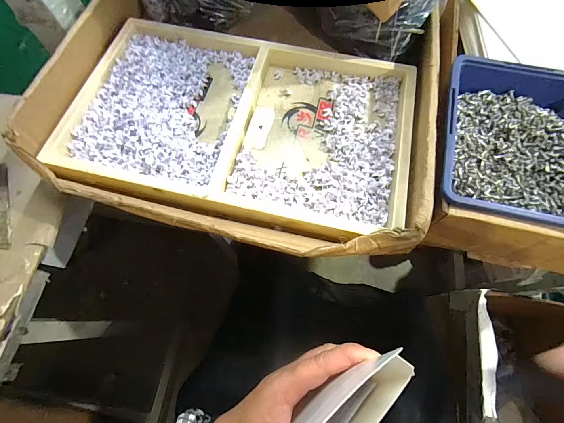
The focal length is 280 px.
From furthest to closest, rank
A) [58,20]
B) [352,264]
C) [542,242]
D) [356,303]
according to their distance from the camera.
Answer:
1. [352,264]
2. [356,303]
3. [58,20]
4. [542,242]

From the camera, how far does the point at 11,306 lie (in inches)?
9.21

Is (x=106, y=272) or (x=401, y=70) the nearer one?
(x=401, y=70)

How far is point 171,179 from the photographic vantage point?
253 millimetres

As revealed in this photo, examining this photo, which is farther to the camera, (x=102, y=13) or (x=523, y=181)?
(x=102, y=13)

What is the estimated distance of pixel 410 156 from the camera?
24.9 centimetres

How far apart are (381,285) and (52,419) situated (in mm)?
1043

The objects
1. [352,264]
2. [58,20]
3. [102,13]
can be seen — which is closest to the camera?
[58,20]

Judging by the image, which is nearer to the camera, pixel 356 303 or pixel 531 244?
pixel 531 244

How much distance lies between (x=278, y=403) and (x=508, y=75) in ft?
1.083

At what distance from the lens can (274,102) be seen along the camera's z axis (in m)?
0.297

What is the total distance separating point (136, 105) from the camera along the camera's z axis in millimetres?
270

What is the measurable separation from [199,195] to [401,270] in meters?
0.912

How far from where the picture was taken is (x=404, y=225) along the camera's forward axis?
226 mm

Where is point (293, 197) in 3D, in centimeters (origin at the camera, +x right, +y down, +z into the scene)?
(1.0, -1.2, 24.9)

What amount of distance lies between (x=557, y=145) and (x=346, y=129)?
0.174 meters

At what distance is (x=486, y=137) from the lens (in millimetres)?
244

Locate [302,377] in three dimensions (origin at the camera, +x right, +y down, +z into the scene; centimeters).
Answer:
(1.5, 11.9, 19.9)

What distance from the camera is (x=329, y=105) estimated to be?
296 mm

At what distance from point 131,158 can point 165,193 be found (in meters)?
0.053

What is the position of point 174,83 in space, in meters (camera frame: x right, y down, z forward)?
(-0.114, -0.136, 0.296)

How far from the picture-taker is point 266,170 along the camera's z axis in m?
0.263

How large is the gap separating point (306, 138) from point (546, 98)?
0.696ft
